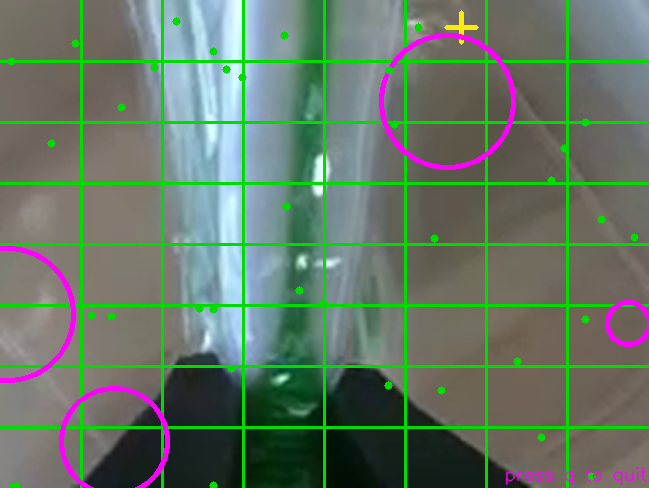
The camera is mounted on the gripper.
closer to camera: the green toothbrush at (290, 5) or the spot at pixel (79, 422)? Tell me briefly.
The green toothbrush at (290, 5) is nearer the lens.

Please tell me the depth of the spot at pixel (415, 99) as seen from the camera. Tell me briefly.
I'd say 23.0 cm.

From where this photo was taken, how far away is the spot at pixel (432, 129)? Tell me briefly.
It's roughly 23.2 cm from the lens.

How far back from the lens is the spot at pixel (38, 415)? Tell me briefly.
Close to 24.2 cm.

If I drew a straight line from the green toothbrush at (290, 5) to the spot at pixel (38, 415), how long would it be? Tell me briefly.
Close to 17.8 cm.

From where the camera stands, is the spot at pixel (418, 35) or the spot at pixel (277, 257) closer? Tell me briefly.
Pretty sure it's the spot at pixel (277, 257).

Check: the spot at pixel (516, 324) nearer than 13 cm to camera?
no

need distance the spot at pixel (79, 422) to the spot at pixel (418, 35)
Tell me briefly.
Roughly 11.3 cm.

